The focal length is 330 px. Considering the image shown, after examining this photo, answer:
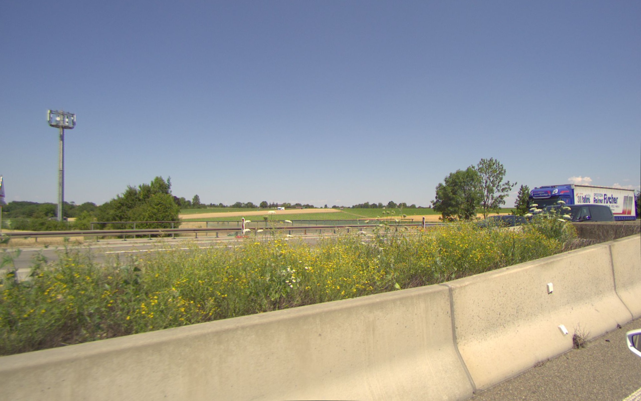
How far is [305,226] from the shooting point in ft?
82.5

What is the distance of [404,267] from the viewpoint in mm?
3571

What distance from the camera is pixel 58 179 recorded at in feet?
228

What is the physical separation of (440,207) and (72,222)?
71409mm

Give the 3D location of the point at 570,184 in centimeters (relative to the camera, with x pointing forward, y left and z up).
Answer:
(2876, -2165, 155)

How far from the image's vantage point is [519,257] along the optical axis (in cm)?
439

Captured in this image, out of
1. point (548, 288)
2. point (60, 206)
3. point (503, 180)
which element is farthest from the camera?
point (60, 206)

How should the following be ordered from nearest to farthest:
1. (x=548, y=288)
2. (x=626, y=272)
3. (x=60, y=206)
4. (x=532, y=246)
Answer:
(x=548, y=288)
(x=532, y=246)
(x=626, y=272)
(x=60, y=206)

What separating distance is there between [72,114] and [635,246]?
89841mm

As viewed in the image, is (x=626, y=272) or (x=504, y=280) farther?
(x=626, y=272)

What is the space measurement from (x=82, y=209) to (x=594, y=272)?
292 feet

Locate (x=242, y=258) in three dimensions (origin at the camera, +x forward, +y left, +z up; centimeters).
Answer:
(315, 77, -51)

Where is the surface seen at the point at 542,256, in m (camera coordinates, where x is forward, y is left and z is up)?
(3.92, -2.62, -0.61)

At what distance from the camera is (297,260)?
9.15 ft

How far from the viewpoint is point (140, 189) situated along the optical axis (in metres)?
39.6

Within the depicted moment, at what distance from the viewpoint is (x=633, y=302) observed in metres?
4.73

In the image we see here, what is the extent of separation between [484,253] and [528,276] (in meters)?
0.59

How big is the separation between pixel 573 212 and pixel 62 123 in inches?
3467

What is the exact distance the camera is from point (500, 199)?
42271 millimetres

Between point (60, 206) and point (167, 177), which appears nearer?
point (167, 177)

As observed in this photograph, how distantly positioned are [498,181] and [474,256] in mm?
42662

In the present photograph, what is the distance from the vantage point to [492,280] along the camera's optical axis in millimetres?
3198

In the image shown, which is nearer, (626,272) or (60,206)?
(626,272)
